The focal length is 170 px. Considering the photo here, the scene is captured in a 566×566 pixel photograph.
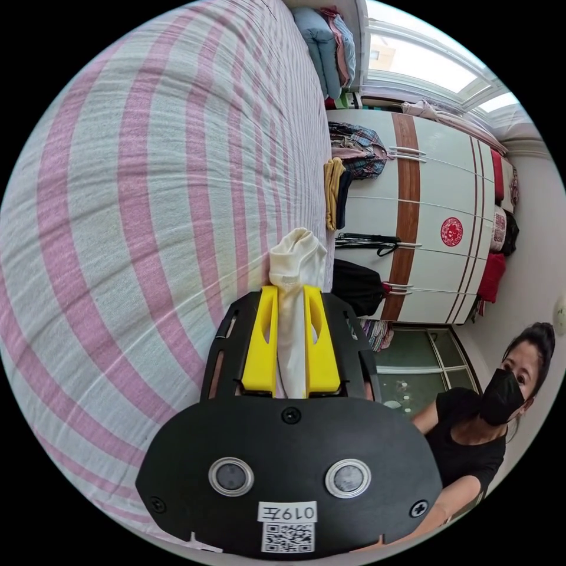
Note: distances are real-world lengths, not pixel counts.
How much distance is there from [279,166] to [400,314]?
195.6 cm

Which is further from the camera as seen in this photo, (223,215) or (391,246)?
(391,246)

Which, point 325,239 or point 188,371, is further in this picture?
point 325,239

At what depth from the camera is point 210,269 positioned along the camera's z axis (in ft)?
0.275

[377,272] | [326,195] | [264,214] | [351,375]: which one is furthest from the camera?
[377,272]

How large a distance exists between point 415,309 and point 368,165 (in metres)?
1.501

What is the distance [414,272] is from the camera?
131.8 cm

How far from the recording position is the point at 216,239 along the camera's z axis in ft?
0.277

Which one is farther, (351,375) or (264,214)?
(264,214)

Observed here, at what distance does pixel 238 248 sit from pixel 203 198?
40 mm

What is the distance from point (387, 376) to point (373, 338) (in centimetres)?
57.7

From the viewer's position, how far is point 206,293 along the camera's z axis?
83mm

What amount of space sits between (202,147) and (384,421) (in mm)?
140

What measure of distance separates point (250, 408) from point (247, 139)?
153mm

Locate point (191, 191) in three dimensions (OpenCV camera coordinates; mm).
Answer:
(-44, -44, 62)

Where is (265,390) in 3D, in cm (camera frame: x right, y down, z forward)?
(-0.8, 4.3, 6.1)

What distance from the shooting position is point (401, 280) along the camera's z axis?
139.7 cm

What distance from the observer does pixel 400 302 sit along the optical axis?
149.9 cm

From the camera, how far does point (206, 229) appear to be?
76mm

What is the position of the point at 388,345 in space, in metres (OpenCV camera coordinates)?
(1.377, 0.795, 1.872)

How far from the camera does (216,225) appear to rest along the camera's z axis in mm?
83

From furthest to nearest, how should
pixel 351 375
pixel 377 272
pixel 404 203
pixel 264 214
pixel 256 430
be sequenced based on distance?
pixel 377 272
pixel 404 203
pixel 264 214
pixel 351 375
pixel 256 430

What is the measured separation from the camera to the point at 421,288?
4.454 ft
